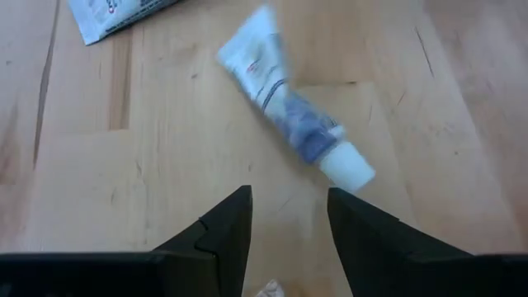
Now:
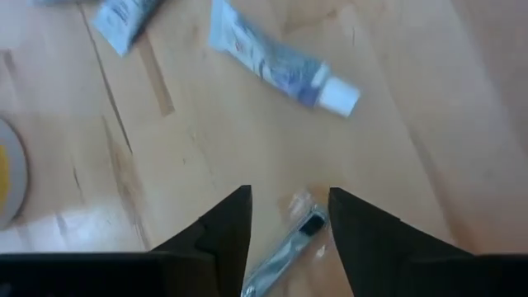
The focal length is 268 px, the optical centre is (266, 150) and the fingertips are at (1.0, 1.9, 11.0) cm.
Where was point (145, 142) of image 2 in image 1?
[63, 155]
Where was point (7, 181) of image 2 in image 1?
out of view
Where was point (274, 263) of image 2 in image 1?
out of view
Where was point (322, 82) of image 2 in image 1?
[338, 138]
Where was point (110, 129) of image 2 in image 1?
[18, 124]
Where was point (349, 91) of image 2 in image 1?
[362, 163]
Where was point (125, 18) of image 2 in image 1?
[114, 6]
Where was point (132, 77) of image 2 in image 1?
[88, 71]
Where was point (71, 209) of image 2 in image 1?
out of view
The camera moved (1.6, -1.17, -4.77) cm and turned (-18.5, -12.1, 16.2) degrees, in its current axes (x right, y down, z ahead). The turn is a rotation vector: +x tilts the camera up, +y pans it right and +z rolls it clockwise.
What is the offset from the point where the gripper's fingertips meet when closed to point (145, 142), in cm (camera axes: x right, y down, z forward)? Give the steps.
Match in image 1: (63, 155)
Lens distortion: small
Without the rotation = (63, 155) rotated by (18.5, 12.1, -16.2) degrees = (135, 116)
Disparity in y = 116 - 142 = -26 px
Pixels from centre = 116 - 150 = -34 px
Depth = (focal length * move down - pixels from centre * move ahead) / disparity = (268 * (-1.17) - (-34) * (-4.77)) / (-26) = (-313.56 - 162.18) / (-26) = -475.74 / (-26) = 18.3 cm
Right of the camera = (x - centre x) * depth / focal length = (145 - 266) * 18.3 / 268 = -8.3 cm
Down from the camera = (y - centre y) * depth / focal length = (142 - 150) * 18.3 / 268 = -0.5 cm
From the fingertips = (right, down, depth) - fingertips = (-8.3, -0.5, 18.3) - (1.0, 1.9, 11.0) = (-9.3, -2.4, 7.3) cm
If I closed now, would that point be between the fingertips? no
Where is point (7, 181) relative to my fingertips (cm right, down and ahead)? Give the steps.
Match in image 1: out of view, so can't triangulate
Estimated depth: about 19.8 cm
Right of the camera: about -19.3 cm
Down from the camera: about 2.3 cm
From the fingertips = (right, down, depth) - fingertips = (-19.3, 2.3, 19.8) - (1.0, 1.9, 11.0) = (-20.3, 0.4, 8.8) cm
If I closed now, would that point be between the fingertips? no
